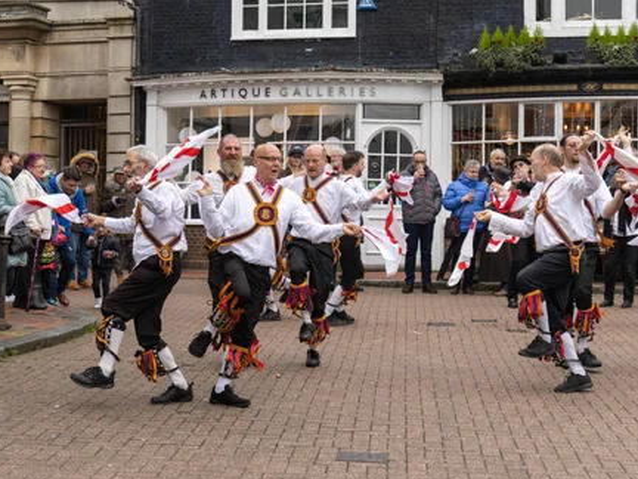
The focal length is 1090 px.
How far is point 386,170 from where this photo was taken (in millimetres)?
20772

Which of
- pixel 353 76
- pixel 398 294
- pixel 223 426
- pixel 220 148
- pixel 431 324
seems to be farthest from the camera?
pixel 353 76

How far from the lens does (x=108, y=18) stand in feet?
73.0

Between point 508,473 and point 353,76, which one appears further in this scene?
point 353,76

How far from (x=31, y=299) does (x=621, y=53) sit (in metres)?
11.5

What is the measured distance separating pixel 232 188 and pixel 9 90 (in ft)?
53.8

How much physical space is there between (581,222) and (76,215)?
4.05 meters

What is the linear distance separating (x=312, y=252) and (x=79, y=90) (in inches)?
558

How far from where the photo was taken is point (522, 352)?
9735mm

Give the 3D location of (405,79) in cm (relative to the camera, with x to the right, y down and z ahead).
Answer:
(162, -301, 2039)

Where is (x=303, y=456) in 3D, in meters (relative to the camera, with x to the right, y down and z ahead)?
(-0.09, 1.26, 6.35)

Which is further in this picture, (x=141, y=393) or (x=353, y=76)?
(x=353, y=76)

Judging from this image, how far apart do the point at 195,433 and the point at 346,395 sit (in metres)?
1.71

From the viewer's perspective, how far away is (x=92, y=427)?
7.01 meters

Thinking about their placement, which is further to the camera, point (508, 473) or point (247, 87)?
point (247, 87)

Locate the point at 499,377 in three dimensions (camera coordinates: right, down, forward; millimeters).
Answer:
(1537, 1173, 9236)

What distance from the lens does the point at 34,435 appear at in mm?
6750

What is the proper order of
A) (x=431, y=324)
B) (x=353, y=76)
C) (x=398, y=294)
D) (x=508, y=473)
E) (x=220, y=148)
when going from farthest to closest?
1. (x=353, y=76)
2. (x=398, y=294)
3. (x=431, y=324)
4. (x=220, y=148)
5. (x=508, y=473)

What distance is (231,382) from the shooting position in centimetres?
778

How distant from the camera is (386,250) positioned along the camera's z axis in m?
8.54

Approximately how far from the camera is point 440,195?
666 inches

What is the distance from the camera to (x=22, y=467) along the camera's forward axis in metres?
5.98

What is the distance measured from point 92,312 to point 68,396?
549 cm
